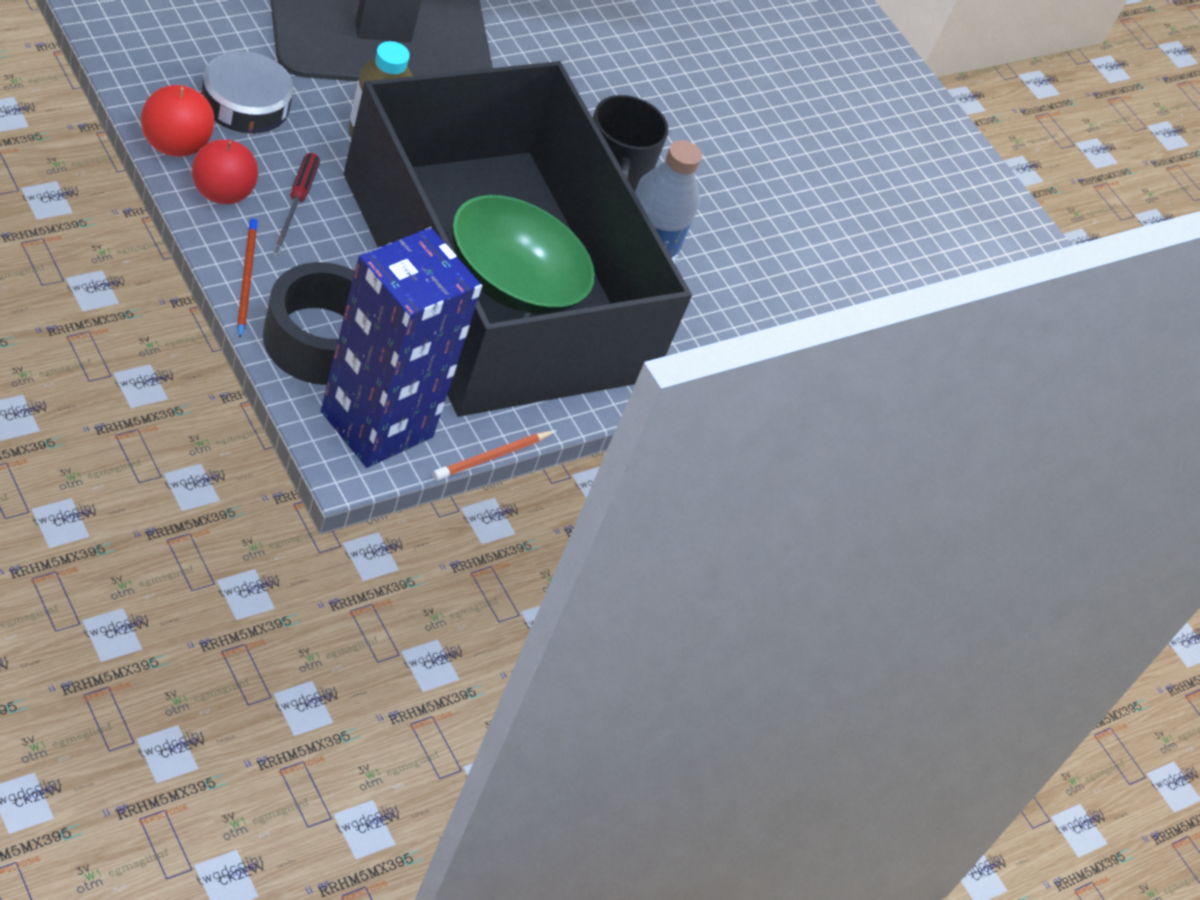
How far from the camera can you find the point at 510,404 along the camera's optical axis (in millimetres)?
1828

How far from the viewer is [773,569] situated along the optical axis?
4.863 ft

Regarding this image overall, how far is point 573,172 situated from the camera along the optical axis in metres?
1.958

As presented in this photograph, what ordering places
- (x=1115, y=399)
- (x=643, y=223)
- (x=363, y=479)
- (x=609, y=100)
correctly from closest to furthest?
(x=1115, y=399)
(x=363, y=479)
(x=643, y=223)
(x=609, y=100)

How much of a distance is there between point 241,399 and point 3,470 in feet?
1.138

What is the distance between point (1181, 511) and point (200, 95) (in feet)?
3.192

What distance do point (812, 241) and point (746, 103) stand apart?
0.198 m

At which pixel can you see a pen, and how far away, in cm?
(247, 276), 183.6 cm

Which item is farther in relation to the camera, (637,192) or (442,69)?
(442,69)

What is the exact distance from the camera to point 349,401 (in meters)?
1.725

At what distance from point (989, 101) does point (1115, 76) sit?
0.313 metres

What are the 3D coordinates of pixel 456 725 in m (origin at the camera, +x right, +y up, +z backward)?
(-0.185, -0.356, -2.650)

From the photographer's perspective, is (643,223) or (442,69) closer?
(643,223)

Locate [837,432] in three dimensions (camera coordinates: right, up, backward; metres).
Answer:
(0.156, 0.011, -1.348)

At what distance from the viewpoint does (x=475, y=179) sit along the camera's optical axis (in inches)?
78.46

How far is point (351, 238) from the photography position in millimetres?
1907

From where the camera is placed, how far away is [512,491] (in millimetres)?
2908

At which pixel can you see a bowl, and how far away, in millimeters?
(521, 255), 1933 millimeters

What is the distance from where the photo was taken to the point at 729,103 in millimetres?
2166
